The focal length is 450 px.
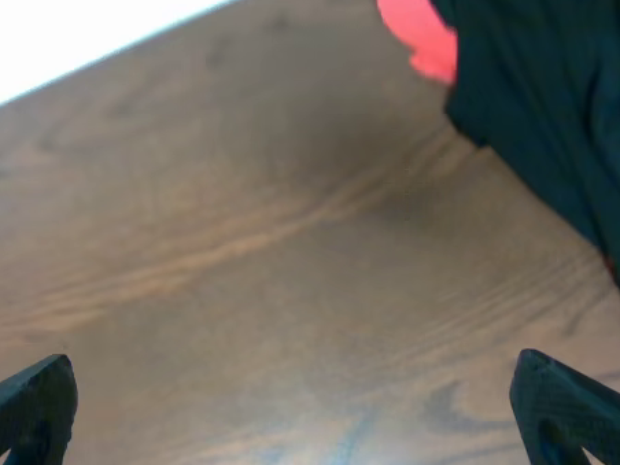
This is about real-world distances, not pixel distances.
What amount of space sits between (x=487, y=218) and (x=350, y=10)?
0.985ft

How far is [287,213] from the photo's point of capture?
0.46m

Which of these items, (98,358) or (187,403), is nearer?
(187,403)

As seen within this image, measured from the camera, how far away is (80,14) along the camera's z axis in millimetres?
501

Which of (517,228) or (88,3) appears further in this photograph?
(88,3)

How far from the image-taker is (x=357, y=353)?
1.327 ft

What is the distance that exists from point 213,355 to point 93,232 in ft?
0.66

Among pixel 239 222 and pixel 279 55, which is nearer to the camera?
pixel 239 222

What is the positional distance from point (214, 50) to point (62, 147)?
224 millimetres

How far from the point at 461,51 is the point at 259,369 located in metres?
0.38

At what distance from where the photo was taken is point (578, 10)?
446 millimetres

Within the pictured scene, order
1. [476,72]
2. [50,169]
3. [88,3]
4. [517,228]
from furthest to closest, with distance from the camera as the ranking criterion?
[50,169] > [88,3] > [476,72] > [517,228]

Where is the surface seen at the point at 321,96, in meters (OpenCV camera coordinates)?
(0.013, -0.153, 0.499)

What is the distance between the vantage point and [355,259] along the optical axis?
17.04 inches

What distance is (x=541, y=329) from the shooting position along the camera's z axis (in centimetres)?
38.8

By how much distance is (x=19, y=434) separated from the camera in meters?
0.08

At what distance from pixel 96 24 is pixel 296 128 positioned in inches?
10.98

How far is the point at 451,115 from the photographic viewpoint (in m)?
0.46

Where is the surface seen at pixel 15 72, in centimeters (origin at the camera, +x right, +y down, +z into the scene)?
(-37.0, -20.2, 53.6)

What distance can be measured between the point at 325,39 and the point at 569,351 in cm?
41.0

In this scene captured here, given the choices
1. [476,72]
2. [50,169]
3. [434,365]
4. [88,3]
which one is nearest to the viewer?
[434,365]

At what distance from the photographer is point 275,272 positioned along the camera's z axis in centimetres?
44.1

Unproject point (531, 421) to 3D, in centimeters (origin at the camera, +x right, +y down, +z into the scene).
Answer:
(4.3, 3.7, 8.8)
